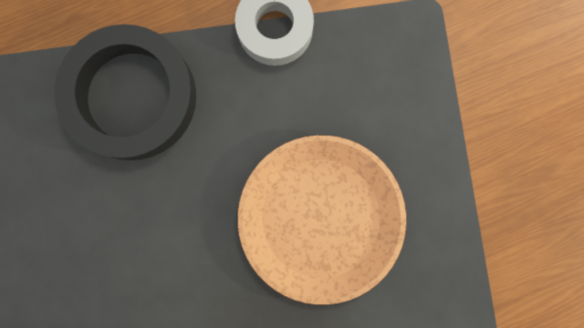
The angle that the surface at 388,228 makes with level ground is 37 deg.
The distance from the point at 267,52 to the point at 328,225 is 0.15 m.
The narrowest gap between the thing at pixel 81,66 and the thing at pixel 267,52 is 0.05 m.
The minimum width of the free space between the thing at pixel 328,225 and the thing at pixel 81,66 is 0.07 m.
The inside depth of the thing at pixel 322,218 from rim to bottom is 0.01 m.
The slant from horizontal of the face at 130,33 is 0 deg.
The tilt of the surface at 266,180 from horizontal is 37 deg.
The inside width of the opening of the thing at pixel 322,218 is 0.13 m.
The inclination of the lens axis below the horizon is 85 deg.
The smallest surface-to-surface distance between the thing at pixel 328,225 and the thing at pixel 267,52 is 0.07 m.
